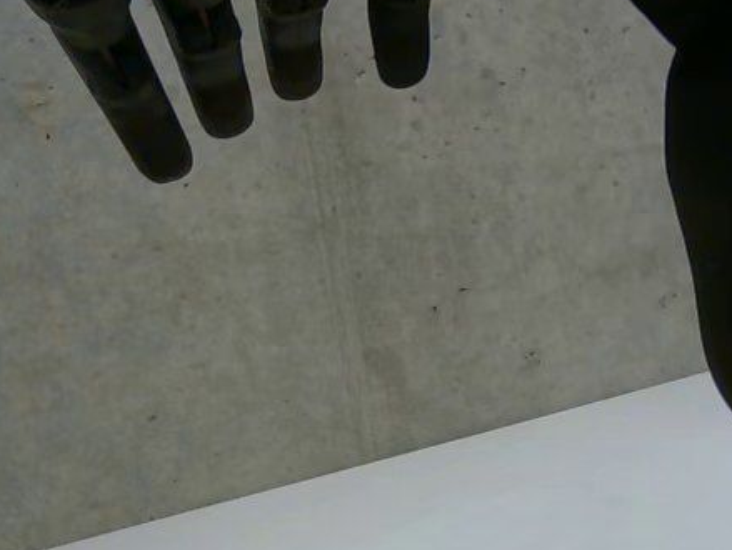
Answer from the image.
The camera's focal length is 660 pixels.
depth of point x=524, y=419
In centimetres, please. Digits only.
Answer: 76
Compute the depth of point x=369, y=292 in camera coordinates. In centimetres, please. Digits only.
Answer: 71
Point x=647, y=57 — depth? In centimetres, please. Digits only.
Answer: 80
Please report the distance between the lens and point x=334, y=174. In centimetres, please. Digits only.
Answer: 70
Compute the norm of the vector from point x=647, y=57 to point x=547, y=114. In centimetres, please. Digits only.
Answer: 16
